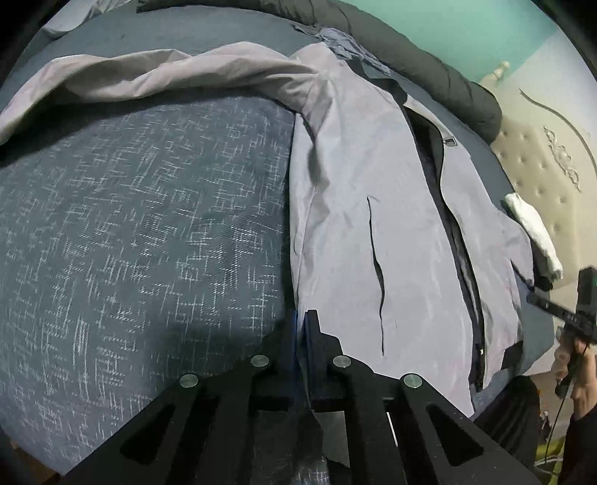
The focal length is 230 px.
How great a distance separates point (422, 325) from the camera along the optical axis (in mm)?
183

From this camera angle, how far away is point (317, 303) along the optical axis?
0.152 meters

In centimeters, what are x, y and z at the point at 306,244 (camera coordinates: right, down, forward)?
(0.4, -0.8, 16.6)

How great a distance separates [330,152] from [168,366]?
0.724 ft

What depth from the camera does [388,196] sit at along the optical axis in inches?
9.73

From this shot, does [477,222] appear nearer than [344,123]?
No

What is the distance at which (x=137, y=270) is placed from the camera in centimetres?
12.4

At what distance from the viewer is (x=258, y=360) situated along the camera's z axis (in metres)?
0.080

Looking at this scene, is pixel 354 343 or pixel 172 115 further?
pixel 172 115

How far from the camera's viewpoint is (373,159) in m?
0.266

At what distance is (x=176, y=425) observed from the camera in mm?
46

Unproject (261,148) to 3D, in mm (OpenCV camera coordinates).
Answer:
(-39, -106, 212)

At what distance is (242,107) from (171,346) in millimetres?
246

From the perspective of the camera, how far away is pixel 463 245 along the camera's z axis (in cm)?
29.0

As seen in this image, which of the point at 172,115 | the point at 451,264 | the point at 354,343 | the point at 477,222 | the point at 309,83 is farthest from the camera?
the point at 477,222

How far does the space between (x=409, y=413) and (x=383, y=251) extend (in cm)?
16.3

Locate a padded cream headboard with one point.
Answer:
(541, 179)

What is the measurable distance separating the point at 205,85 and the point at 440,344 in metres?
0.365
